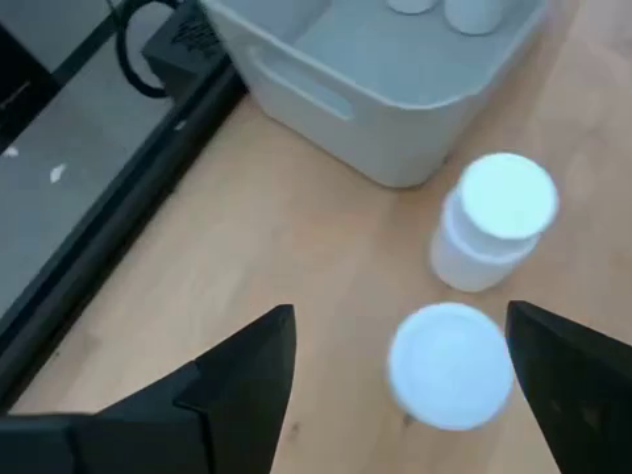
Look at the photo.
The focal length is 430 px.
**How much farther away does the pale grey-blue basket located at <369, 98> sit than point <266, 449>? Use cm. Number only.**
7.6

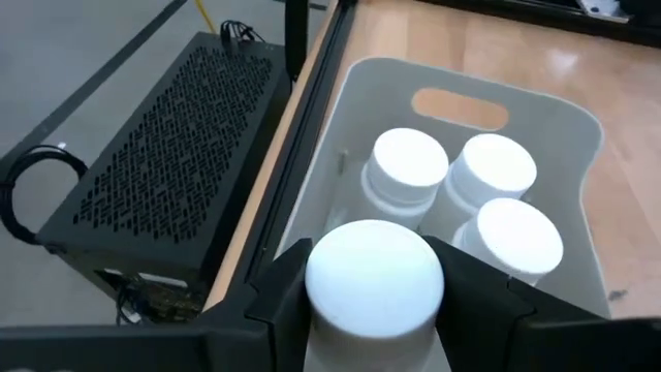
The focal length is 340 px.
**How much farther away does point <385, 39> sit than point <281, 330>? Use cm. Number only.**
29.2

